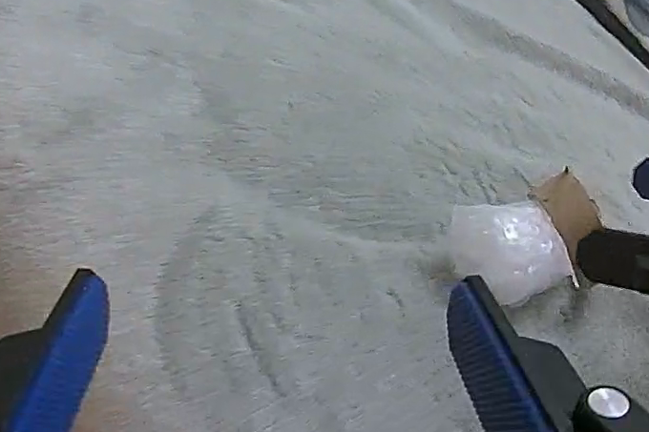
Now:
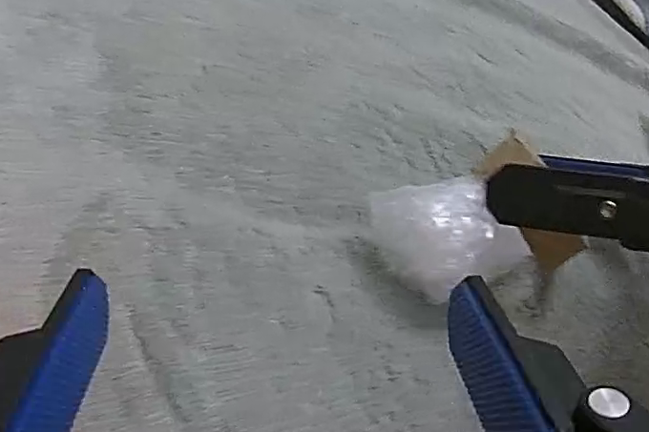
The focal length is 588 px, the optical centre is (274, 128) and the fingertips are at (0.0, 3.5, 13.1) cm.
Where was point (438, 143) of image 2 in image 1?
[488, 175]
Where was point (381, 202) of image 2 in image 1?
[461, 216]
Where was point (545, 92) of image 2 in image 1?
[579, 132]
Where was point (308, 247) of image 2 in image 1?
[381, 258]
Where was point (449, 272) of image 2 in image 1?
[511, 280]
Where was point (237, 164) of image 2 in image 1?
[322, 188]
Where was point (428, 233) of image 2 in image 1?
[500, 245]
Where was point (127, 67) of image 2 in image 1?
[224, 101]
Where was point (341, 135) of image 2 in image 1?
[407, 166]
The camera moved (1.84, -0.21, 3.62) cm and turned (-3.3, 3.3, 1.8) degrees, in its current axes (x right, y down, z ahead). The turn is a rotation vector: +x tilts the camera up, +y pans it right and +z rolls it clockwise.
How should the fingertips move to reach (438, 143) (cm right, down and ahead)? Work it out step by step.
In image 1: (488, 175)
Lens distortion: too large to triangulate
Depth ≈ 22.8 cm
Right of the camera ≈ 6.6 cm
Down from the camera ≈ 0.6 cm
Offset = (right, down, depth) − fingertips = (6.6, 0.6, 22.8) − (0.0, 3.5, 13.1) = (6.6, -2.9, 9.7) cm
Would the fingertips close on that exact spot? no
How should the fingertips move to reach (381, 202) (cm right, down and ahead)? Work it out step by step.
In image 1: (461, 216)
Lens distortion: too large to triangulate
Depth ≈ 18.0 cm
Right of the camera = (x − centre x) × depth / focal length = (381 − 274) × 18.0 / 588 = 3.3 cm
Down from the camera = (y − centre y) × depth / focal length = (202 − 128) × 18.0 / 588 = 2.3 cm
Offset = (right, down, depth) − fingertips = (3.3, 2.3, 18.0) − (0.0, 3.5, 13.1) = (3.3, -1.2, 4.9) cm
Would the fingertips close on that exact spot? no
